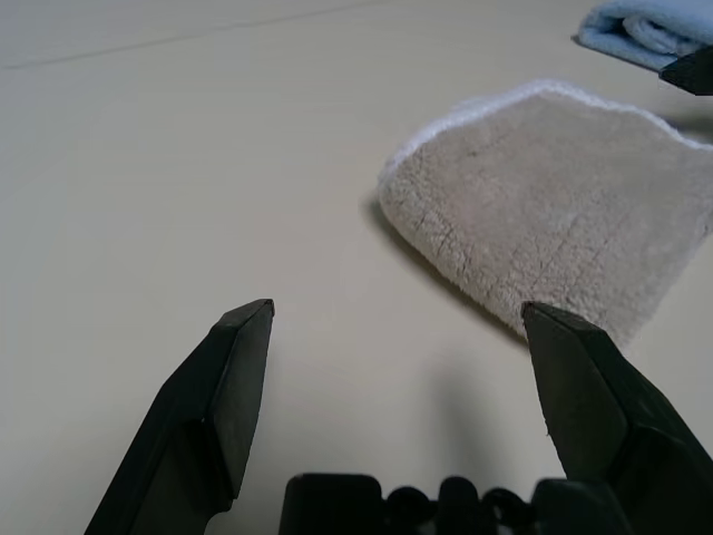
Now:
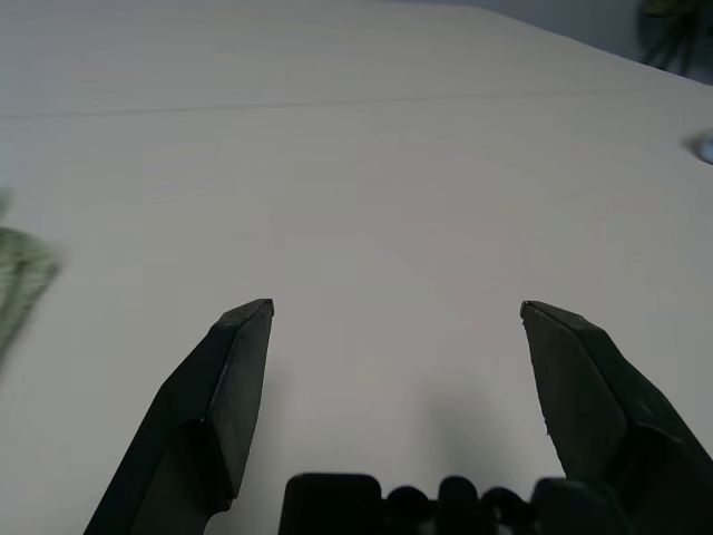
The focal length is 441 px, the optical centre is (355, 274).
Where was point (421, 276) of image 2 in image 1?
[321, 202]
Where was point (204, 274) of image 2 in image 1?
[82, 250]
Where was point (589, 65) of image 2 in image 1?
out of view
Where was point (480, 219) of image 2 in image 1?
[374, 129]
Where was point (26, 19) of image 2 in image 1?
out of view
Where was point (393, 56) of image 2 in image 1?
out of view
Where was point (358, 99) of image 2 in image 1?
[224, 17]
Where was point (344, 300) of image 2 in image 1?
[244, 244]
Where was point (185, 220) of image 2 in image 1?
[45, 193]
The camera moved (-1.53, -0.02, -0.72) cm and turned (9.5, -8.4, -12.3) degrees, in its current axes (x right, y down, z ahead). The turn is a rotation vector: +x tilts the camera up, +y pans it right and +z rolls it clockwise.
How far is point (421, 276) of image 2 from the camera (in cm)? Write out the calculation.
In image 1: (321, 202)
Lens distortion: small
With the camera's turn undone = (321, 202) rotated by (-9.5, 8.4, 12.3) degrees = (394, 277)
Disparity in x = 394 - 421 = -27 px
Pixels from centre = 394 - 355 = 39 px
Depth = (focal length * move right - pixels from centre * move ahead) / disparity = (441 * (-1.53) - 39 * (-0.72)) / (-27) = (-674.73 - (-28.08)) / (-27) = -646.65 / (-27) = 23.9 cm
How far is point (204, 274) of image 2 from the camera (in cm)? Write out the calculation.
In image 1: (82, 250)
Lens distortion: small
With the camera's turn undone = (82, 250) rotated by (-9.5, 8.4, 12.3) degrees = (168, 275)
Disparity in x = 168 - 204 = -36 px
Pixels from centre = 168 - 355 = -187 px
Depth = (focal length * move right - pixels from centre * move ahead) / disparity = (441 * (-1.53) - (-187) * (-0.72)) / (-36) = (-674.73 - 134.64) / (-36) = -809.37 / (-36) = 22.5 cm
